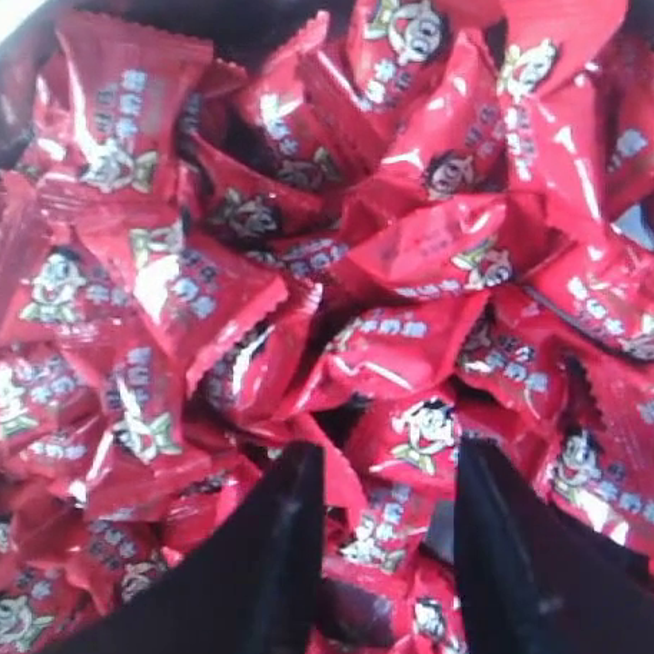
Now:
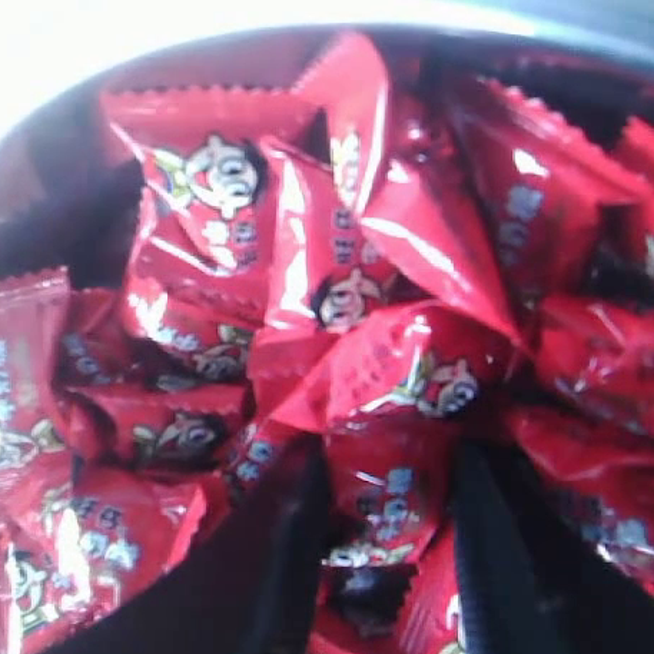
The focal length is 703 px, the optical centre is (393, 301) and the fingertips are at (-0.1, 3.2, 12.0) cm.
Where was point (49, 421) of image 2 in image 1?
[157, 155]
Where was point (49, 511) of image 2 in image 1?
[145, 248]
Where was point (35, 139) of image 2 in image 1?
out of view
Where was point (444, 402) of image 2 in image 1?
[487, 276]
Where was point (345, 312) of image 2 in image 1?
[447, 183]
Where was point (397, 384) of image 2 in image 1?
[461, 252]
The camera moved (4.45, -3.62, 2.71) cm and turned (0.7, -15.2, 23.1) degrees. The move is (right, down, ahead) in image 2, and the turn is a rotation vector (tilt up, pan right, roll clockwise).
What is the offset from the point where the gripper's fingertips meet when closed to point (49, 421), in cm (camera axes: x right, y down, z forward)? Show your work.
Same point in image 1: (157, 155)
Lens distortion: small
Without the rotation = (157, 155) rotated by (-0.7, 15.2, -23.1) degrees = (314, 234)
Disparity in x = 314 - 49 = 265 px
Pixels from centre = 314 - 393 = -79 px
Depth = (focal length × move right - pixels from centre × move ahead) / disparity = (703 × 4.45 - (-79) × 2.71) / 265 = (3128.35 - (-214.09)) / 265 = 3342.44 / 265 = 12.6 cm
Right of the camera = (x - centre x) × depth / focal length = (49 - 393) × 12.6 / 703 = -6.2 cm
Down from the camera = (y - centre y) × depth / focal length = (421 - 301) × 12.6 / 703 = 2.2 cm
Offset = (right, down, depth) - fingertips = (-6.2, 2.2, 12.6) - (-0.1, 3.2, 12.0) = (-6.1, -1.0, 0.6) cm
Between the fingers? no
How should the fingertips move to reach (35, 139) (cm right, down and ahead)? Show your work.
Same point in image 1: out of view, so can't triangulate
Depth by eye ≈ 10.7 cm
Right of the camera = (x - centre x) × depth / focal length = (35 - 393) × 10.7 / 703 = -5.4 cm
Down from the camera = (y - centre y) × depth / focal length = (139 - 301) × 10.7 / 703 = -2.5 cm
Offset = (right, down, depth) - fingertips = (-5.4, -2.5, 10.7) - (-0.1, 3.2, 12.0) = (-5.3, -5.7, -1.3) cm
Between the fingers? no
